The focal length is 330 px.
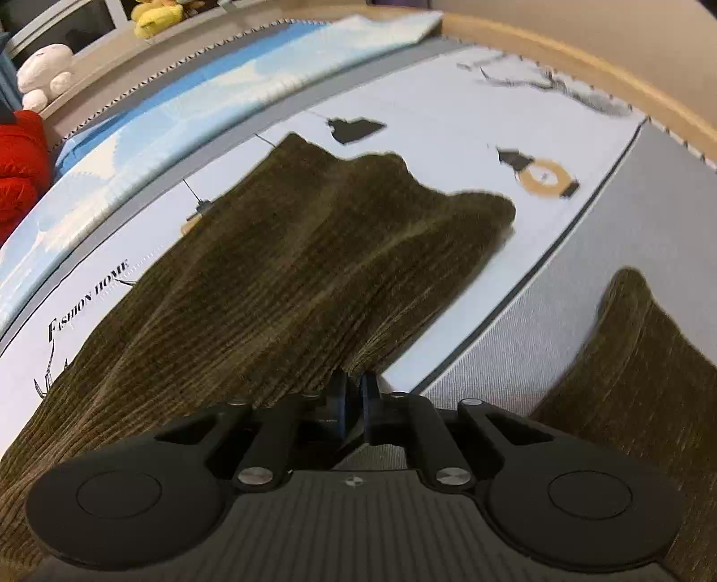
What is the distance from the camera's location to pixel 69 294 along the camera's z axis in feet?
0.84

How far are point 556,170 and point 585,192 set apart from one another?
3.5cm

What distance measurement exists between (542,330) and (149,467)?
0.20 m

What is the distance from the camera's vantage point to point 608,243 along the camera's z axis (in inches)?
7.83

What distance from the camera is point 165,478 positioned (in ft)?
0.17

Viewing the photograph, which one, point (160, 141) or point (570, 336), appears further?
point (160, 141)

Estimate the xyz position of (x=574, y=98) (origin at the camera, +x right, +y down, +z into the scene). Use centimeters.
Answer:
(30.1, -28.0, 32.5)

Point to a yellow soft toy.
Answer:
[157,19]

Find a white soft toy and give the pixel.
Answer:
(45,74)

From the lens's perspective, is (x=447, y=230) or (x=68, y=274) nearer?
(x=447, y=230)

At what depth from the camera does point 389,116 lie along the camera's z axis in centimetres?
32.1

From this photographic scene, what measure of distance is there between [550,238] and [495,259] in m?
0.05

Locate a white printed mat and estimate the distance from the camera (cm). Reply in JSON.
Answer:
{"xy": [448, 120], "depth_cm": 30.5}

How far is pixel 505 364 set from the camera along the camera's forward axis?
16.8cm

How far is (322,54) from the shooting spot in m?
0.47

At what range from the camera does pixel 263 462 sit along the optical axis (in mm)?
61

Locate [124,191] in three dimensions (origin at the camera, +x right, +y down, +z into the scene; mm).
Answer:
(-285, -134, 323)

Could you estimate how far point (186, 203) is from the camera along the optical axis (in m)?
0.29

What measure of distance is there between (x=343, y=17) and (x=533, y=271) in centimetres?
85.4

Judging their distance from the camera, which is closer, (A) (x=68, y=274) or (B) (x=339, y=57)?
(A) (x=68, y=274)
